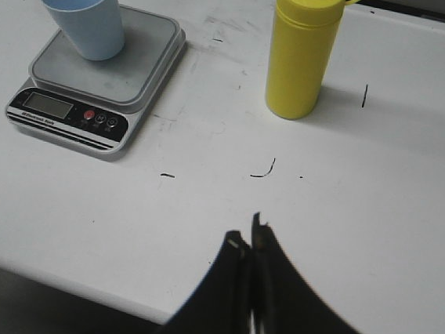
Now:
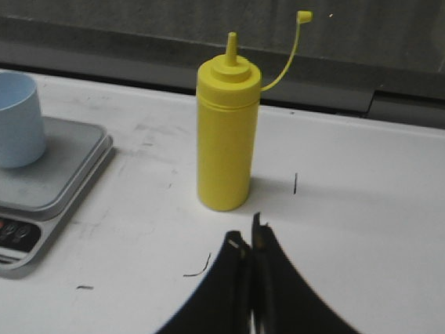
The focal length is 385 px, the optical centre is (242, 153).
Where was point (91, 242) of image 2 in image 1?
[169, 136]
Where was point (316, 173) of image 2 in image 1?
[387, 86]
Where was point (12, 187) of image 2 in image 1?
[99, 80]
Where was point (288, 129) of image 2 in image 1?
[364, 32]
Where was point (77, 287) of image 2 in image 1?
[161, 174]
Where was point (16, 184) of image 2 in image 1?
[103, 77]
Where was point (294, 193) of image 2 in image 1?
[361, 106]
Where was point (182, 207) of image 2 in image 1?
[249, 110]
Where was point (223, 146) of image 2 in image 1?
[298, 61]
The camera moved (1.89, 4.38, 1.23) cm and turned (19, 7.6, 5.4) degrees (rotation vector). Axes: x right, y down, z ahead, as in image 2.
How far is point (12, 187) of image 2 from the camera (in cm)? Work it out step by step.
Same point in image 1: (99, 80)
Lens distortion: small
Without the rotation = (99, 80) rotated by (-19, -7.6, -5.4) degrees = (37, 226)
Parallax in y = 226 − 187 = 39 px
Pixels from centre = 226 − 153 = 73 px
Depth = (focal length × move down − pixels from centre × move ahead) / parallax = (385 × 4.38 − 73 × 1.23) / 39 = (1686.3 − 89.79) / 39 = 1596.51 / 39 = 40.9 cm
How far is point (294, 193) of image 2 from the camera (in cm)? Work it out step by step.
Same point in image 1: (361, 106)
Lens distortion: small
Without the rotation = (361, 106) rotated by (-19, -7.6, -5.4) degrees = (309, 226)
Parallax in y = 226 − 193 = 33 px
Pixels from centre = 226 − 153 = 73 px
Depth = (focal length × move down − pixels from centre × move ahead) / parallax = (385 × 4.38 − 73 × 1.23) / 33 = (1686.3 − 89.79) / 33 = 1596.51 / 33 = 48.4 cm
